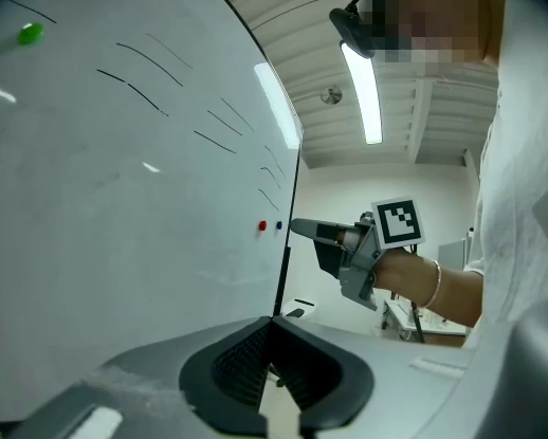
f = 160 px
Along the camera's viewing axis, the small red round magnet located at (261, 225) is 42.9 centimetres out.
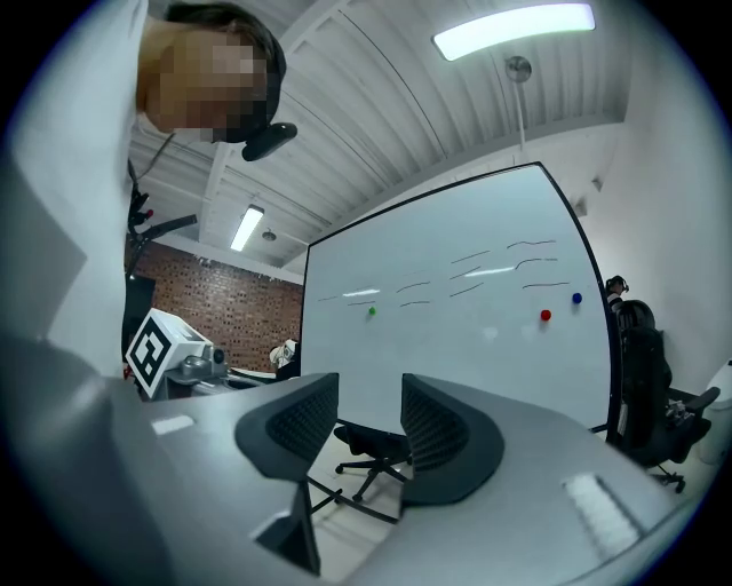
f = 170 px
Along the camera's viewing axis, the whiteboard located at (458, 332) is 44.3 centimetres out.
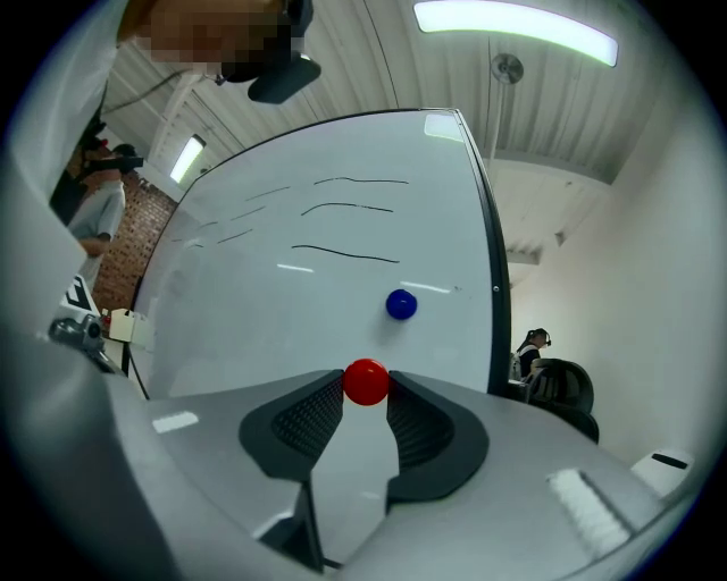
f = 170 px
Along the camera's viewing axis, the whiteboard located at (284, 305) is 18.4 centimetres out.
